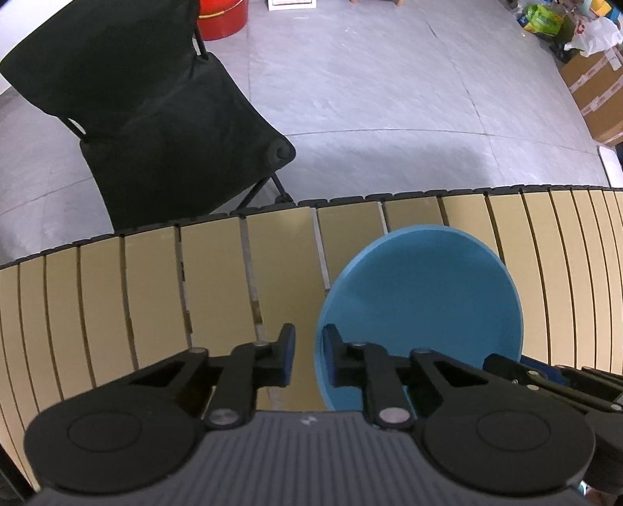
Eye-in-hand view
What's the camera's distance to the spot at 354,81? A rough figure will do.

82 cm

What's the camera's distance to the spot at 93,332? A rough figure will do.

21 cm

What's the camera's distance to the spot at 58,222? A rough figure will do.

68 cm

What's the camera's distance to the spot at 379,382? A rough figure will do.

7 cm

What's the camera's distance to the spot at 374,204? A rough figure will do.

24 cm

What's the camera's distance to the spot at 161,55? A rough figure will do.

39 cm

